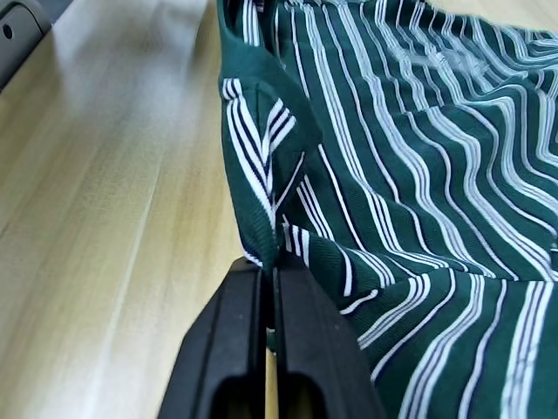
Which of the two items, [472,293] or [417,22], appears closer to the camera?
[472,293]

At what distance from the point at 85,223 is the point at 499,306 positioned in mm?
215

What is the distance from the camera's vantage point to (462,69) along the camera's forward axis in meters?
0.244

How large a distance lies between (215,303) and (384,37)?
304mm

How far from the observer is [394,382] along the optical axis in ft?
0.365

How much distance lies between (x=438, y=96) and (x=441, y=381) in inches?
8.19

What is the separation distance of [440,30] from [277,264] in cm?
34.8

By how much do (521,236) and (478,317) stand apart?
0.065 metres

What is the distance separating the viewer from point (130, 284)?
131mm

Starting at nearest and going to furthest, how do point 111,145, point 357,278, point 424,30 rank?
1. point 357,278
2. point 111,145
3. point 424,30

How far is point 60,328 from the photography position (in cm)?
11.6

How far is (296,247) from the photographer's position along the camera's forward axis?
114 mm

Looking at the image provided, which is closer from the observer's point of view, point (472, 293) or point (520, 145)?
point (472, 293)

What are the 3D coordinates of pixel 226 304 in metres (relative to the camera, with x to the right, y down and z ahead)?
(-0.013, 0.020, 0.068)

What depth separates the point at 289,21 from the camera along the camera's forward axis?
24.9 cm

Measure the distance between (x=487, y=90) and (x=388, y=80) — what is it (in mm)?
90

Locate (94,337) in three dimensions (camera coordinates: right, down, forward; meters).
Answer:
(-0.081, 0.050, 0.117)

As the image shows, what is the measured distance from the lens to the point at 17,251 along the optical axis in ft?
0.422

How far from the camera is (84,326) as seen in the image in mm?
118

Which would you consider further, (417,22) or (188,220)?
(417,22)

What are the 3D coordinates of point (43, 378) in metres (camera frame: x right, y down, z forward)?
(-0.097, 0.063, 0.107)

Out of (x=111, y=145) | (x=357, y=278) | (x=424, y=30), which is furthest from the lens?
(x=424, y=30)

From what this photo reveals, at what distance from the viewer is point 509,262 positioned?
14.3 centimetres
